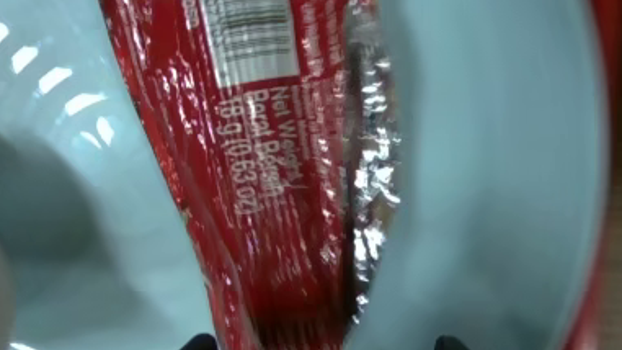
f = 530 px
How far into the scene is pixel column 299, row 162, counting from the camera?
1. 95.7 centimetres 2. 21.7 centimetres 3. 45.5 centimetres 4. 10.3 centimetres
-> 4. 10.3 centimetres
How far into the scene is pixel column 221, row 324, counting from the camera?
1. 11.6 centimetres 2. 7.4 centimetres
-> 1. 11.6 centimetres
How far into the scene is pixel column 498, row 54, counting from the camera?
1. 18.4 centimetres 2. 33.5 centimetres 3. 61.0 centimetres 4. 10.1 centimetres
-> 4. 10.1 centimetres
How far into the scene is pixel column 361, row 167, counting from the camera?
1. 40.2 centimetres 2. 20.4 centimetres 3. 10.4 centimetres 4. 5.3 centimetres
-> 3. 10.4 centimetres
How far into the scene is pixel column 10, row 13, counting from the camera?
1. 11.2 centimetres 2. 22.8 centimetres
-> 1. 11.2 centimetres
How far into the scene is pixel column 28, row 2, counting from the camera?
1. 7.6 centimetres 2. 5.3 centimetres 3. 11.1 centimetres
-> 3. 11.1 centimetres
